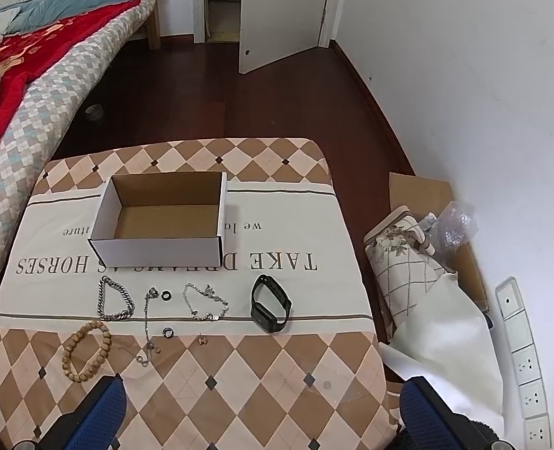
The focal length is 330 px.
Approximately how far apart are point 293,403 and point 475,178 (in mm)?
848

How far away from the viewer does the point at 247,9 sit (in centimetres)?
141.3

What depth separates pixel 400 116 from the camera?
4.302 ft

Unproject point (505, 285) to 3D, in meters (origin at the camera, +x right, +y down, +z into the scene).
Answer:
(0.610, 0.128, 0.704)

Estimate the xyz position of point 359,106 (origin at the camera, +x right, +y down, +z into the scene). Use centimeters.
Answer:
(43.7, -64.6, 163.8)

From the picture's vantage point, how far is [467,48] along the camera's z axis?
0.804 metres

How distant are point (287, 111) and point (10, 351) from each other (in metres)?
1.450

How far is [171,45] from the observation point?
6.548 ft

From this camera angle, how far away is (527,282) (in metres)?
0.627

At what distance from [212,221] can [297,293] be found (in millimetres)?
173

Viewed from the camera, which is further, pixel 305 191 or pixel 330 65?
pixel 330 65

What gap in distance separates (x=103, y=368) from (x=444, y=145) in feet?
3.733

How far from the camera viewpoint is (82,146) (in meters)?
1.269

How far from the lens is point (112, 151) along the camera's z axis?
1.923 ft

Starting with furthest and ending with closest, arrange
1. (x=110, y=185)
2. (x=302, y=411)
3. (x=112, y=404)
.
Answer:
(x=110, y=185) > (x=302, y=411) > (x=112, y=404)

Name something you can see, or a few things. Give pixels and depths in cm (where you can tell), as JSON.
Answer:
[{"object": "heavy silver chain", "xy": [116, 297]}, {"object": "empty cardboard box", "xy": [162, 219], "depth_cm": 49.2}, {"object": "fine silver bracelet", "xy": [205, 303]}, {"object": "power strip", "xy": [525, 365], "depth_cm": 57.6}, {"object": "thin necklace", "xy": [148, 328]}, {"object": "diamond-patterned cloth", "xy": [244, 402], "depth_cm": 34.2}]

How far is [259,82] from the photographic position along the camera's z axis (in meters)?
1.674

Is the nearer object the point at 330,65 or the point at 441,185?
the point at 441,185
